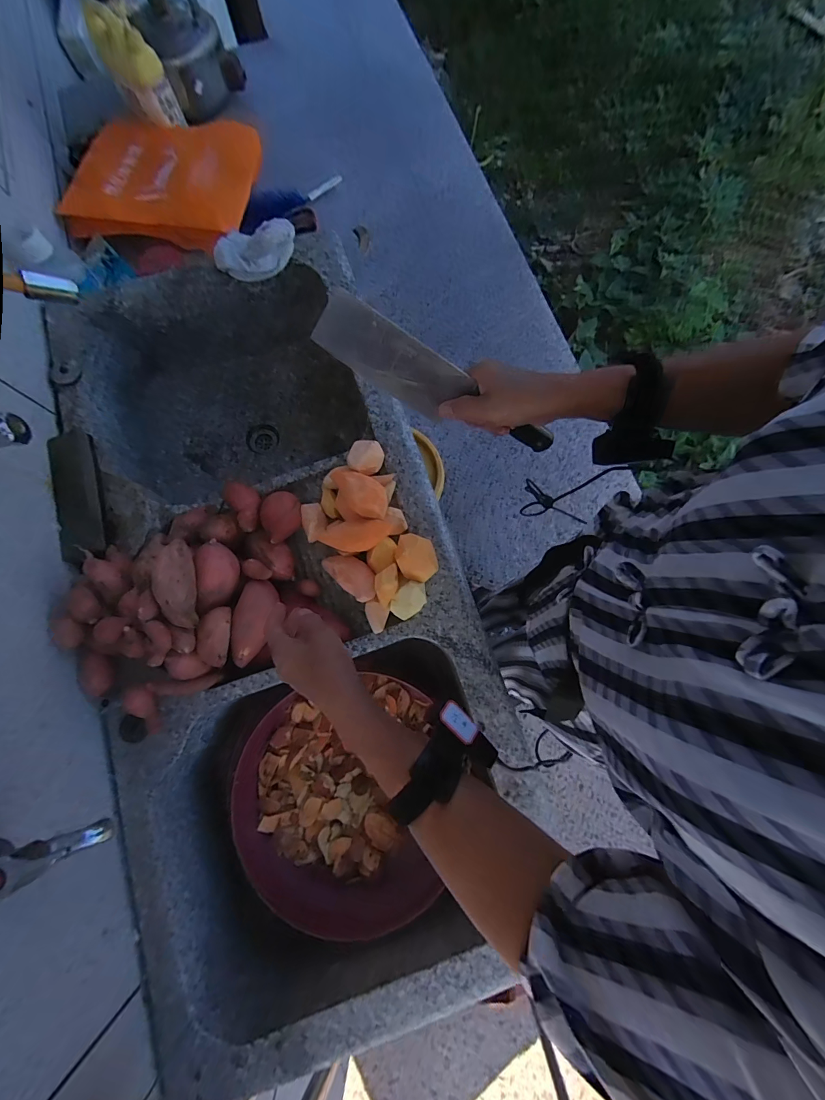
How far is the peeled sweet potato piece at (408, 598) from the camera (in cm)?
56.9
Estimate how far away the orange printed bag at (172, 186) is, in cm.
88.6
